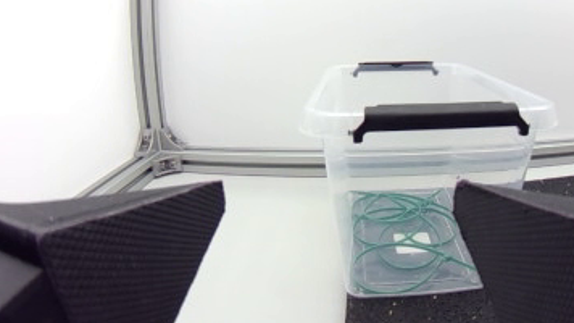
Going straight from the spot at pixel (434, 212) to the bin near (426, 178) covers 0.034 meters.
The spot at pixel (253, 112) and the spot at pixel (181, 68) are 0.163 meters apart.
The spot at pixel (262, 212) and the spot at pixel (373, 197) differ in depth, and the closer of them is the spot at pixel (373, 197).
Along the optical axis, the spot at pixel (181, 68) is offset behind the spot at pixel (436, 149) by 0.424 meters.
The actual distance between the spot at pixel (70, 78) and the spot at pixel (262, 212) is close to 0.341 meters.
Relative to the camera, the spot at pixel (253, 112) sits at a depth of 0.654 meters.
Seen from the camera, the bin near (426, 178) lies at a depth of 0.249 meters.
